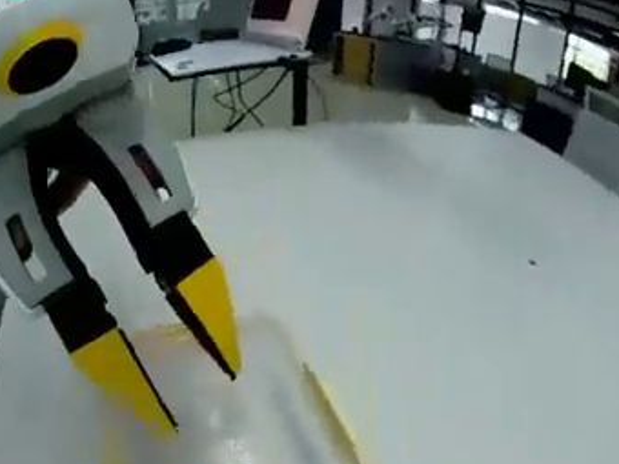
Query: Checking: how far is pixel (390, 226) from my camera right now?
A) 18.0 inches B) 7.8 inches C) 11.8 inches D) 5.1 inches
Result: A) 18.0 inches
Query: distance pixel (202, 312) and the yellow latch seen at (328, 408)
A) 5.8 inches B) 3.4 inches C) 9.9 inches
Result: A) 5.8 inches
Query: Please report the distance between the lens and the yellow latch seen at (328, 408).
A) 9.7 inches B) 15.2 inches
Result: A) 9.7 inches
